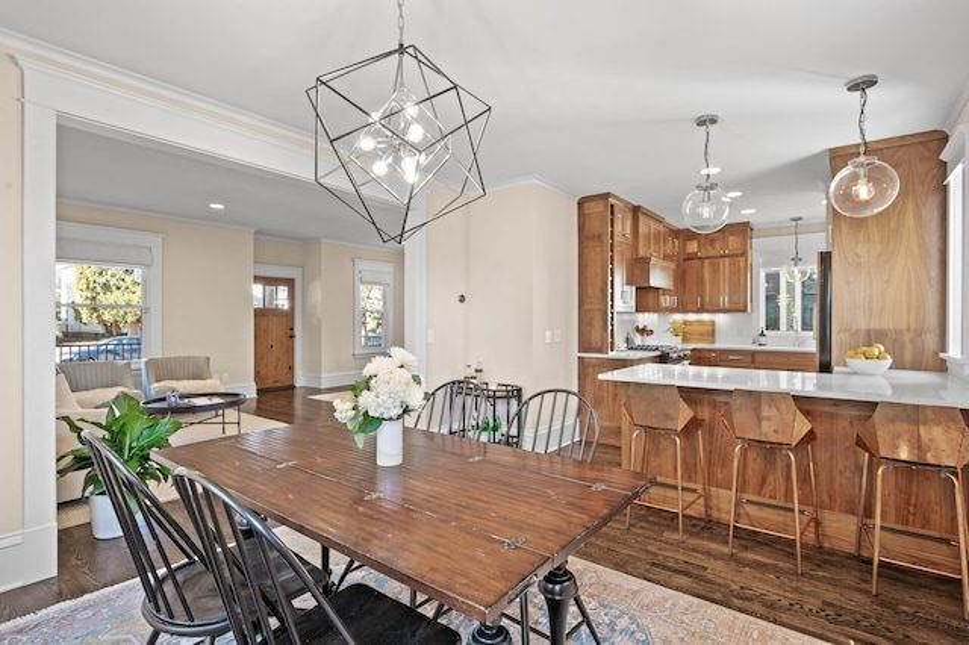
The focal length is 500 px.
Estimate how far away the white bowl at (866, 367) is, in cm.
313.7
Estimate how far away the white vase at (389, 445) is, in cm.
189.9
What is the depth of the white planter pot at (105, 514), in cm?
292.6
